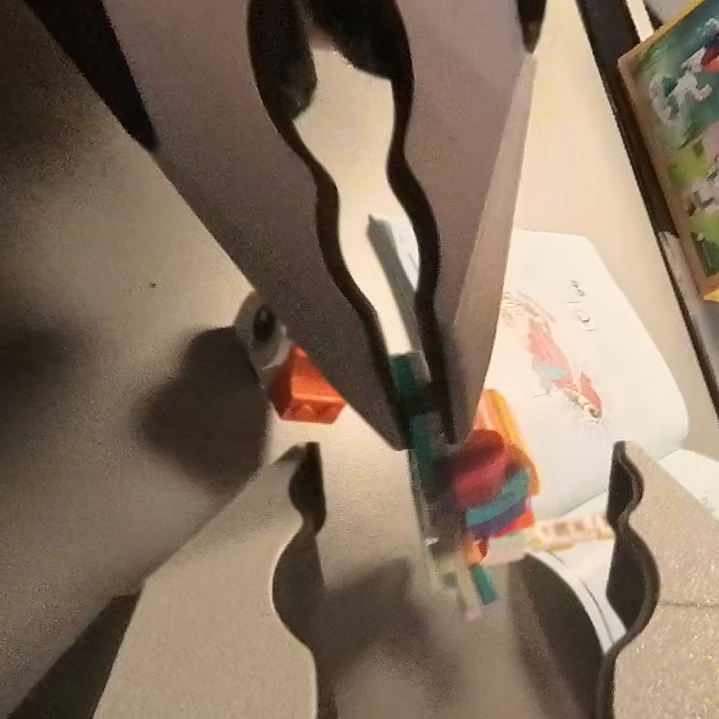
Q: Along the viewing direction, how far away is the spot at pixel column 718, row 391?
(A) 1127 millimeters (B) 1844 millimeters (C) 689 millimeters (D) 421 millimeters
A: (D)
Q: Which is farther away in this picture, the spot at pixel column 677, row 183 or the spot at pixel column 126, row 717?
(A) the spot at pixel column 126, row 717 (B) the spot at pixel column 677, row 183
A: (B)
Q: Hey, which is nearer the camera, the spot at pixel column 300, row 611 or the spot at pixel column 542, row 164?
(A) the spot at pixel column 542, row 164 (B) the spot at pixel column 300, row 611
A: (B)
Q: Depth estimate for the spot at pixel column 647, row 469, please.
(A) 244 millimeters (B) 360 millimeters (C) 112 millimeters (D) 165 millimeters
A: (C)
Q: Estimate depth: the spot at pixel column 194, row 52.
(A) 120 millimeters (B) 57 millimeters (C) 255 millimeters (D) 27 millimeters
A: (A)
